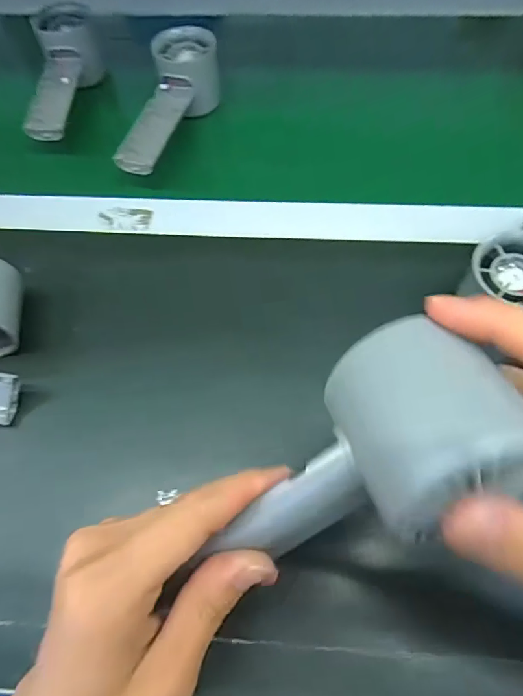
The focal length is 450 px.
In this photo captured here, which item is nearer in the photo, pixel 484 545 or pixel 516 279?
pixel 484 545

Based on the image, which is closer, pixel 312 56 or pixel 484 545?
pixel 484 545

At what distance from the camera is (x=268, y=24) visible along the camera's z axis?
29.59 inches

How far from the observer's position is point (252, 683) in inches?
9.03

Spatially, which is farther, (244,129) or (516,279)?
(244,129)

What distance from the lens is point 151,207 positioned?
0.38m

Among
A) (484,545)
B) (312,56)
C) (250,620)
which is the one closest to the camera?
(484,545)

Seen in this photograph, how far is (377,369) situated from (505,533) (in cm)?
5.7

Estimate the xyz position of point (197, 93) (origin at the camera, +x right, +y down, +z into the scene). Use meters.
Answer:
(-0.059, -0.234, 0.413)

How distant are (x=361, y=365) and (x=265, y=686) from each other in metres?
0.19

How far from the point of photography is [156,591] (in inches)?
5.54

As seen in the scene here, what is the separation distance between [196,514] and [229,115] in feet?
2.69

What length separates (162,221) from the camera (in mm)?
368

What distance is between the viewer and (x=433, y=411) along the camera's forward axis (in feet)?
0.43

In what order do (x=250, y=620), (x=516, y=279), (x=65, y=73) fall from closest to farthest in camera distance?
(x=250, y=620)
(x=516, y=279)
(x=65, y=73)

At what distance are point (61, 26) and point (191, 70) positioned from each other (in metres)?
0.14

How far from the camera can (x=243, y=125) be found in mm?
829

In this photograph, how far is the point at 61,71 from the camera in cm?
41.2

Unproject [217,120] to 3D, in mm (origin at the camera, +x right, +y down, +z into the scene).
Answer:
(-79, -413, 813)

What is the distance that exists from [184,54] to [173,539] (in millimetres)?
421

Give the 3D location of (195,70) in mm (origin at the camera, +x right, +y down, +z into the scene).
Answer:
(-59, -251, 405)

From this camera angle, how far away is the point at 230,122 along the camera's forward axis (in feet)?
2.69

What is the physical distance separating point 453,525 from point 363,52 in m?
0.90
